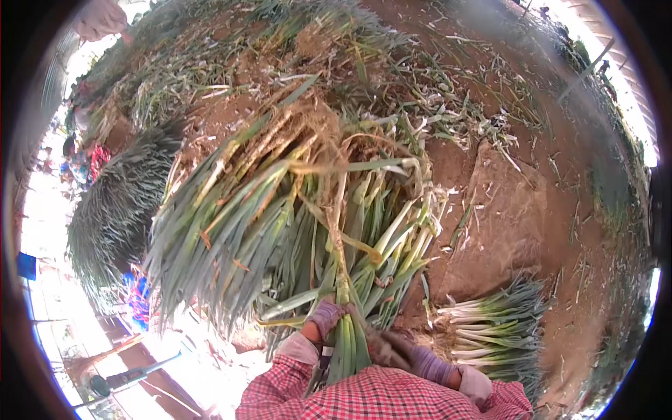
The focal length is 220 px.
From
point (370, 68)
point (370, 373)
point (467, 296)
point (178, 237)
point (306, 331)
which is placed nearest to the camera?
point (370, 373)

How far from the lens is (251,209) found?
2.139 ft

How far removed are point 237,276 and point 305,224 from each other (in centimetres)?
29.8

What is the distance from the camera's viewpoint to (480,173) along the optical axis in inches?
53.75

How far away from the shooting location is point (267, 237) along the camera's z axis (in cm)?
68.7

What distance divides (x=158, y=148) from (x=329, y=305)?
211.7cm

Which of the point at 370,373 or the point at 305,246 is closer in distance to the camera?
the point at 370,373

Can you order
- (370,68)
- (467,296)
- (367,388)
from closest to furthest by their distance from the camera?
(367,388)
(467,296)
(370,68)

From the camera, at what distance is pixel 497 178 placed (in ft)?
4.51

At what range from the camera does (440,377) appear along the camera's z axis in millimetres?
280

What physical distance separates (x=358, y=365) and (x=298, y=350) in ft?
0.44

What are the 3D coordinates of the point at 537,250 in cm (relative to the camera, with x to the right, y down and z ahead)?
(168.4, 29.7, 121.4)

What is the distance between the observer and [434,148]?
144.0 centimetres

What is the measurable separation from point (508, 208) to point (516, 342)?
1020 mm

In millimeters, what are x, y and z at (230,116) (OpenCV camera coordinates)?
(-944, -869, 1567)

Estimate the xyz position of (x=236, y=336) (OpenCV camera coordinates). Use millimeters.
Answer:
(-700, 833, 1190)

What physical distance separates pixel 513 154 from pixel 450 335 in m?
1.64

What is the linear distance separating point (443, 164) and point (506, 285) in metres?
1.02

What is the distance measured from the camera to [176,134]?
4.830 ft

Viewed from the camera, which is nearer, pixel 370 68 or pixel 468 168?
pixel 468 168

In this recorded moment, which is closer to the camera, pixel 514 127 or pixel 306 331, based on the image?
pixel 306 331

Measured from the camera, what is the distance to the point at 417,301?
3.977ft

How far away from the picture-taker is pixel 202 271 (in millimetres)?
596
